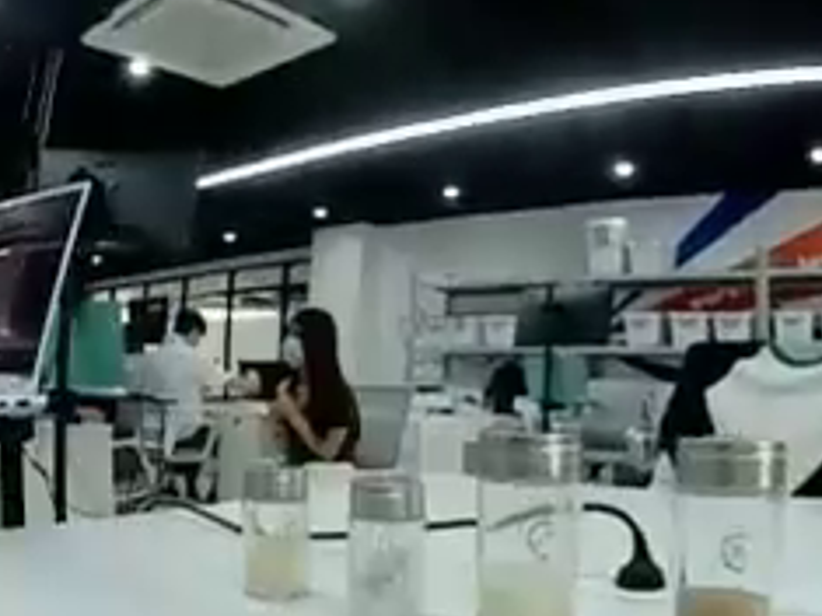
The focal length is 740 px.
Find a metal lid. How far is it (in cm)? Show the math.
Position in the image: (711, 463)
Endpoints: (680, 467), (785, 467)
Span in the image = 785 - 680 = 105 px
Real span: about 4.9 cm
Distance from the camera = focal length * real span / span in the image = 740 * 4.9 / 105 = 34.5 cm
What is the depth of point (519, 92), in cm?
430.7
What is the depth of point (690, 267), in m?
5.309
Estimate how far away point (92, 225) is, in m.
1.792
